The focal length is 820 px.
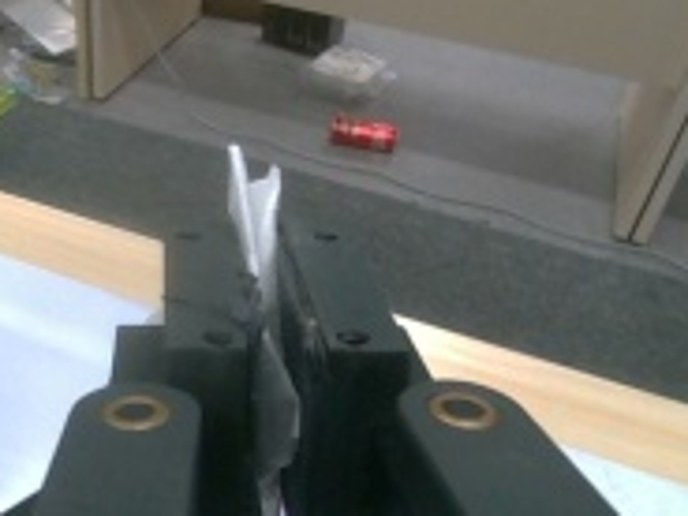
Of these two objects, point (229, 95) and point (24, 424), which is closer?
point (24, 424)

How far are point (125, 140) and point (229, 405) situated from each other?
5.539 ft

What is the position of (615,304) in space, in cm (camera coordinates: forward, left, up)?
(154.7, -45.7, -7.9)

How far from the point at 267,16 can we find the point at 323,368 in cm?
218.2

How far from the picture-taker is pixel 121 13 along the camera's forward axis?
1752 mm

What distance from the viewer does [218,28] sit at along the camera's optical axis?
2.154 meters

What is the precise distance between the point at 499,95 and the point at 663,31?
25.49 inches

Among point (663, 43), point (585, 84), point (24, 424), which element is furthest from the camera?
point (585, 84)

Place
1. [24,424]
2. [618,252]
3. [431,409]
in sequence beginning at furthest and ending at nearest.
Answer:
[618,252], [24,424], [431,409]

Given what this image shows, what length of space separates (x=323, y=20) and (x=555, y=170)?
0.679 meters

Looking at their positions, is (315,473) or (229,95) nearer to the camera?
(315,473)

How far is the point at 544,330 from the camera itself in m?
1.464

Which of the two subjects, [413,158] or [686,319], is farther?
[413,158]

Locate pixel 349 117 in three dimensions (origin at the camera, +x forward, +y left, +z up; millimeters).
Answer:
(1829, -5, 311)

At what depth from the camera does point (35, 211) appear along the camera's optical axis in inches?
19.99

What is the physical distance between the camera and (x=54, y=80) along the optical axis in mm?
1810

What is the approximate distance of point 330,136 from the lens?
180.6 centimetres

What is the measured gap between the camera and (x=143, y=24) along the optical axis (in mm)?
1873

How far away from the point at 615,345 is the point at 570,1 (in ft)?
1.897

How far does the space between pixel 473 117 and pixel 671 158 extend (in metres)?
0.489

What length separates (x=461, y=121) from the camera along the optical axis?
1.964 meters

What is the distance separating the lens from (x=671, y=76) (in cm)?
150.1

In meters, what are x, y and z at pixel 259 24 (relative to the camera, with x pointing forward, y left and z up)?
(2.205, 0.233, 0.640)
